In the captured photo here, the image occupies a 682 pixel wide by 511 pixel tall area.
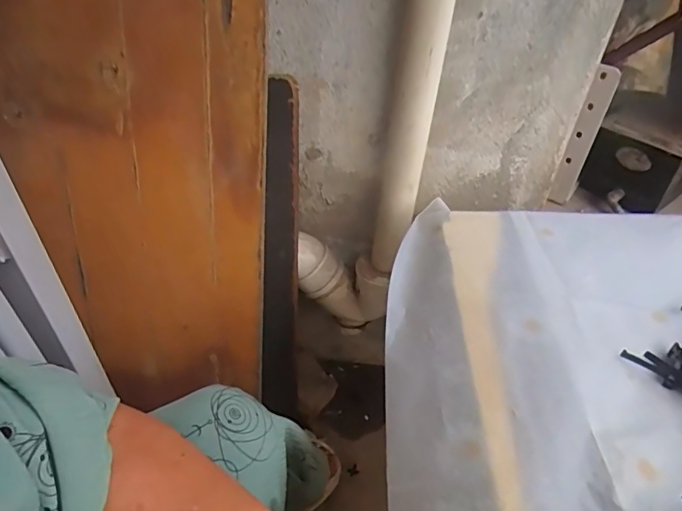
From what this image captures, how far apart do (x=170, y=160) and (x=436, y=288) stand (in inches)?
14.22

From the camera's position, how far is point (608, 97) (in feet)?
1.965

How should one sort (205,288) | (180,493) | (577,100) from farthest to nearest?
(205,288), (577,100), (180,493)

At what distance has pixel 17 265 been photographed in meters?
0.467

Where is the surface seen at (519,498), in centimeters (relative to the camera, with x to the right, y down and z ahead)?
(12.3, 16.8, 33.0)

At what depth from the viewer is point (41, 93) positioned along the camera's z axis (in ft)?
1.833

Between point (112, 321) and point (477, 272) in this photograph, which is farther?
point (112, 321)

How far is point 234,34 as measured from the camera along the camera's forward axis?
0.508m

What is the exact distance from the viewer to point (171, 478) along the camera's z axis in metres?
0.272

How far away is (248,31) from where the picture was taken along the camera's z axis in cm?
50.5

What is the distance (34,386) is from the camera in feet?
0.822

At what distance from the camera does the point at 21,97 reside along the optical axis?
563mm

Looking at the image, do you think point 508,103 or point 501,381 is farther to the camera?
point 508,103

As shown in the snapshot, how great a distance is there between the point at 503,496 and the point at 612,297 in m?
0.253

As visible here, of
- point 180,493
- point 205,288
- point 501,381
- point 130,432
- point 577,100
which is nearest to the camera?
point 180,493

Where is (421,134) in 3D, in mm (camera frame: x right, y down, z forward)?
(95, -143, 562)

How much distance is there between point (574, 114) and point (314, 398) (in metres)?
0.615

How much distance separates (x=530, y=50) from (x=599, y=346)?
336 mm

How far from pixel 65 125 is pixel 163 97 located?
126 mm

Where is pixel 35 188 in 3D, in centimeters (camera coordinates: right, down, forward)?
(-40.0, -8.8, 62.6)

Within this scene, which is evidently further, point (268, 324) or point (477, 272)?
point (268, 324)

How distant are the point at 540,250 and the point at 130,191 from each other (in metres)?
0.513

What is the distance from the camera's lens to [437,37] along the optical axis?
49.6 cm
